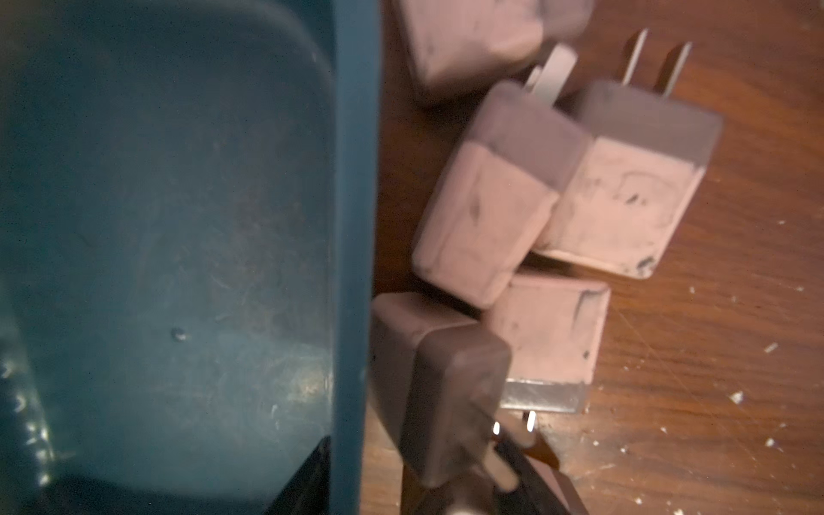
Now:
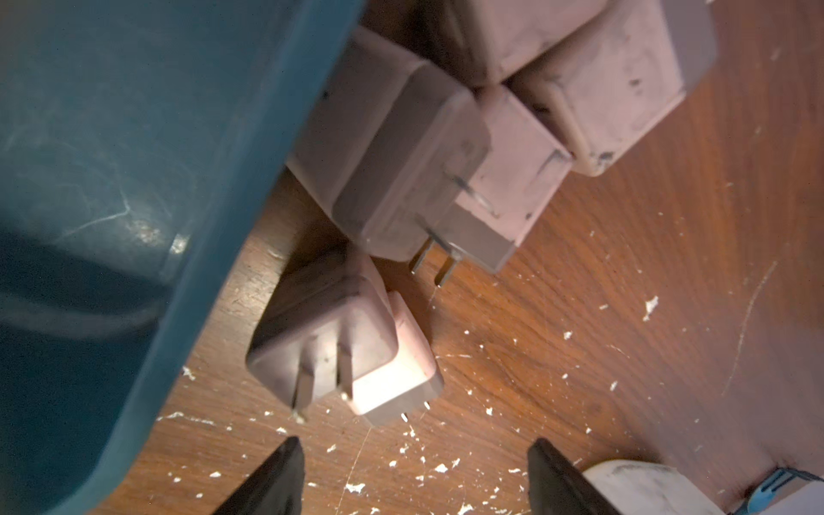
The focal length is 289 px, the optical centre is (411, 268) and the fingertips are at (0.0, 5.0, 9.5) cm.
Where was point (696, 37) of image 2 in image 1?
[678, 127]
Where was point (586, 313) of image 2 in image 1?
[747, 365]
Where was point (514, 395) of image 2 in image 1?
[704, 487]
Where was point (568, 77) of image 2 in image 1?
[557, 239]
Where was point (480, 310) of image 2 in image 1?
[600, 417]
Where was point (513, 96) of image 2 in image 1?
[520, 276]
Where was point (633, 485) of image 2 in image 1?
out of view
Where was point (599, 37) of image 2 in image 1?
[568, 198]
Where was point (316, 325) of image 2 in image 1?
out of view
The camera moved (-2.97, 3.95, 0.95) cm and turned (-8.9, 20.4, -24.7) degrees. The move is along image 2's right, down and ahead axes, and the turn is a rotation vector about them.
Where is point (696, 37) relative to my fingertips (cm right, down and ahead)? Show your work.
Same point in image 1: (678, 127)
Lens distortion: small
With the camera's turn undone = (678, 127) rotated by (8.9, -20.4, 24.7) degrees = (573, 196)
Parallax in y = 196 - 37 = 159 px
Pixels from centre = 196 - 268 = -72 px
Depth = (focal length * move down - pixels from centre * move ahead) / parallax = (289 * 3.95 - (-72) * 0.95) / 159 = (1141.55 - (-68.4)) / 159 = 1209.95 / 159 = 7.6 cm
Right of the camera: about 7.5 cm
Down from the camera: about -5.7 cm
Offset = (right, down, depth) - fingertips = (7.5, -5.7, 7.6) - (0.0, 5.0, 9.5) = (7.5, -10.7, -1.9) cm
Between the fingers? no
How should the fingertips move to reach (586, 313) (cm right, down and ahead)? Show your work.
Same point in image 1: (747, 365)
Lens distortion: small
With the camera's turn undone = (747, 365) rotated by (8.9, -20.4, 24.7) degrees = (523, 377)
Parallax in y = 377 - 313 = 64 px
Pixels from centre = 377 - 268 = 109 px
Depth = (focal length * move down - pixels from centre * move ahead) / parallax = (289 * 3.95 - 109 * 0.95) / 64 = (1141.55 - 103.55) / 64 = 1038 / 64 = 16.2 cm
Right of the camera = (x - centre x) * depth / focal length = (586 - 411) * 16.2 / 289 = 9.8 cm
Down from the camera = (y - centre y) * depth / focal length = (313 - 268) * 16.2 / 289 = 2.5 cm
Offset = (right, down, depth) - fingertips = (9.8, 2.5, 16.2) - (0.0, 5.0, 9.5) = (9.8, -2.5, 6.7) cm
Between the fingers? no
